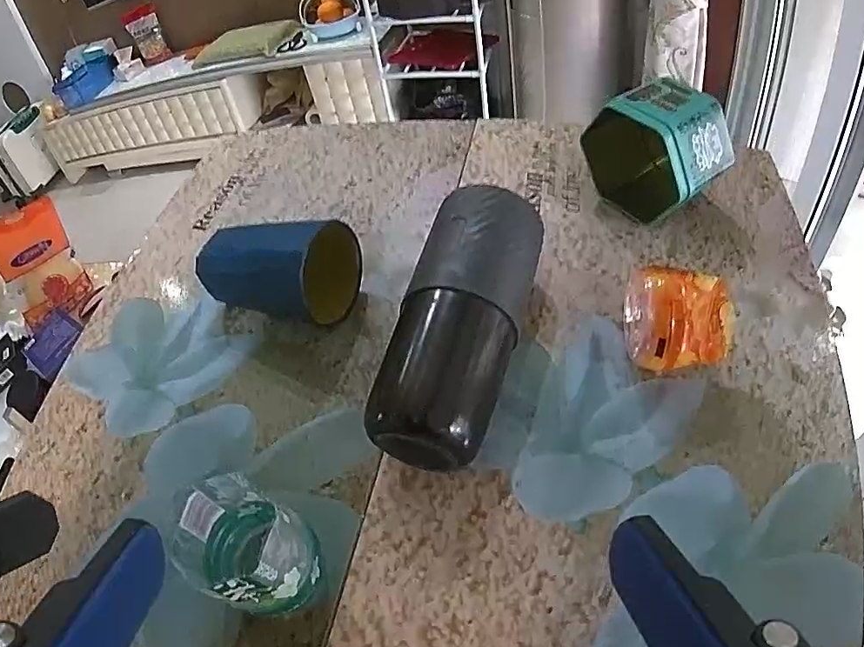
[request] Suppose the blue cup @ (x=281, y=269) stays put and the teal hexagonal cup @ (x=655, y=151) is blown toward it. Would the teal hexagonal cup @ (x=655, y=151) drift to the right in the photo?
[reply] no
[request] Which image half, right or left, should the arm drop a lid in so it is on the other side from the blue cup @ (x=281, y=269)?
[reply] right
